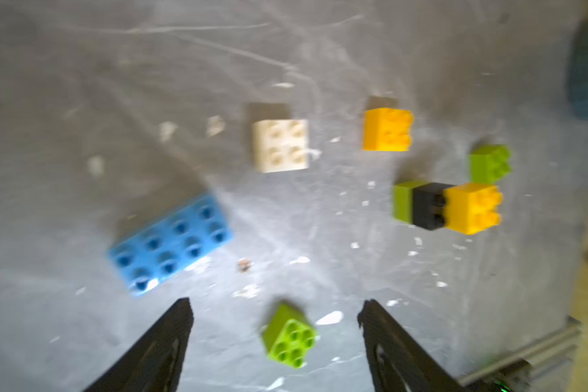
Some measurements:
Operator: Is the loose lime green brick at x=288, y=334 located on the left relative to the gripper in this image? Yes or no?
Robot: No.
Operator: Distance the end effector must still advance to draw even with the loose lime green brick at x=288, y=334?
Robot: 4.3 centimetres.
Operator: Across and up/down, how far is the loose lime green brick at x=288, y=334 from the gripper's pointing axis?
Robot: 1.3 centimetres right; 8.4 centimetres down.
